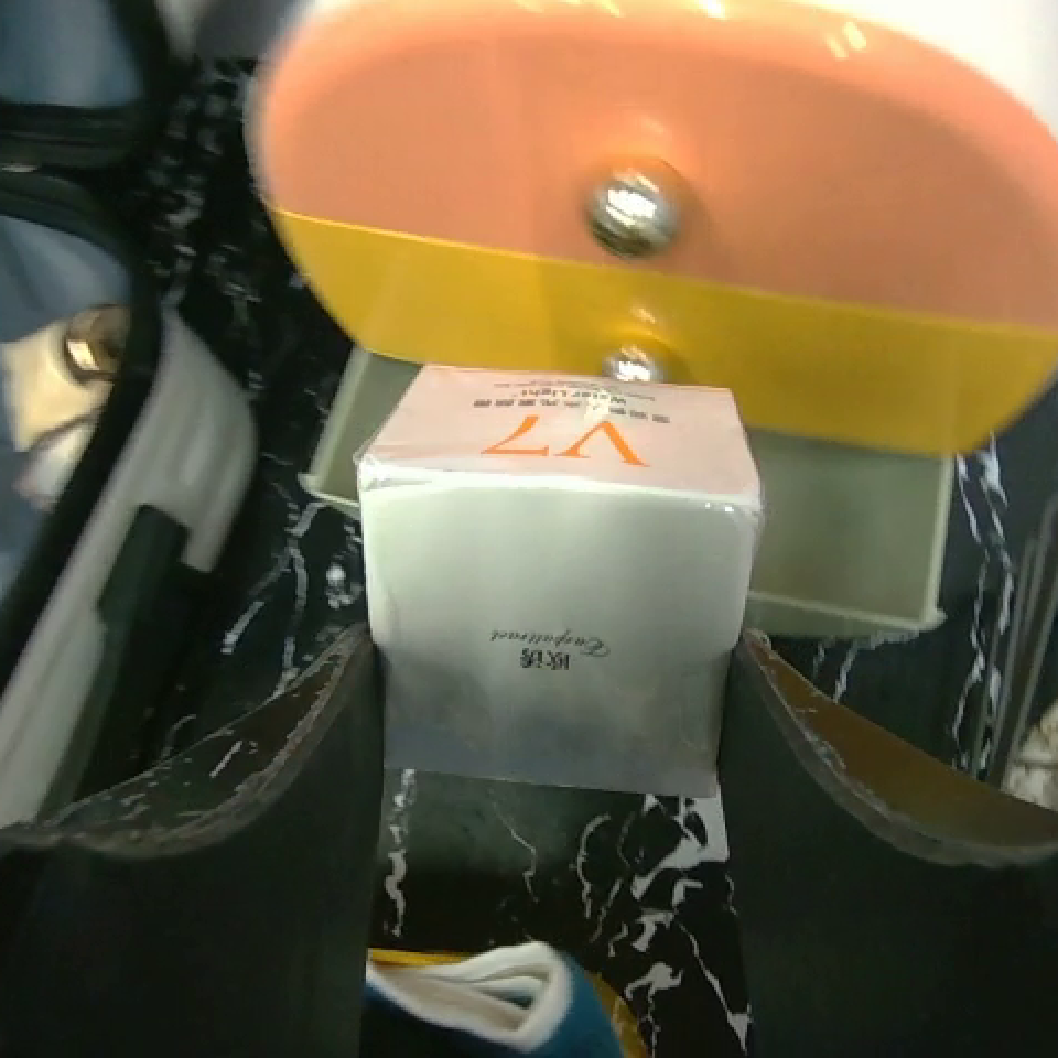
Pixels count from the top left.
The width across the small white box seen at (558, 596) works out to 5 centimeters.
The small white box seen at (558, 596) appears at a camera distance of 12 centimeters.
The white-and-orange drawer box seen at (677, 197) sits 20 centimeters from the camera.
